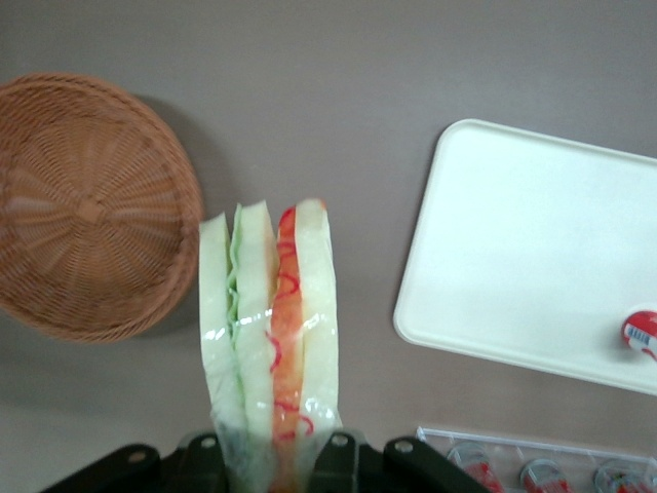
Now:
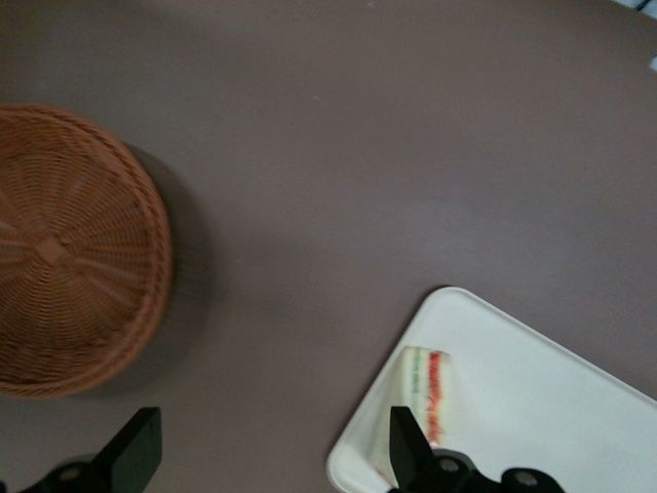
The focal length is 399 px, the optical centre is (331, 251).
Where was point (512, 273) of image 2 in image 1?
[517, 91]
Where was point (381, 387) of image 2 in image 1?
[422, 240]
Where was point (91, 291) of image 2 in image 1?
[137, 236]
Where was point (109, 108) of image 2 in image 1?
[90, 63]
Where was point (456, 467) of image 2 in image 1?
on the gripper
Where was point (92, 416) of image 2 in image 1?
[179, 346]
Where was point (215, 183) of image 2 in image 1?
[209, 101]
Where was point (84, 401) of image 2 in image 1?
[167, 335]
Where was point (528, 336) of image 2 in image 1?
[548, 147]
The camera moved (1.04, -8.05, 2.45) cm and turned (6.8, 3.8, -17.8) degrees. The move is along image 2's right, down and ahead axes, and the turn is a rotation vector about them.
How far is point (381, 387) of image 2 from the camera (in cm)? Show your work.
Match in image 1: (422, 240)
Lens distortion: small
Corrected for the turn = (422, 240) rotated by (-6.8, -3.8, 17.8) degrees = (387, 311)
Shift in y = 311 - 387 = -76 px
Pixels from centre = 311 - 251 = 60 px
Depth = (focal length × move down - pixels from centre × move ahead) / shift = (399 × (-8.05) - 60 × 2.45) / (-76) = (-3211.95 - 147) / (-76) = -3358.95 / (-76) = 44.2 cm
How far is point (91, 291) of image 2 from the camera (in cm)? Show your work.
Match in image 1: (137, 236)
Lens distortion: small
Corrected for the turn = (137, 236) rotated by (-6.8, -3.8, 17.8) degrees = (112, 218)
Shift in y = 218 - 291 = -73 px
Pixels from centre = 218 - 251 = -33 px
Depth = (focal length × move down - pixels from centre × move ahead) / shift = (399 × (-8.05) - (-33) × 2.45) / (-73) = (-3211.95 - (-80.85)) / (-73) = -3131.1 / (-73) = 42.9 cm
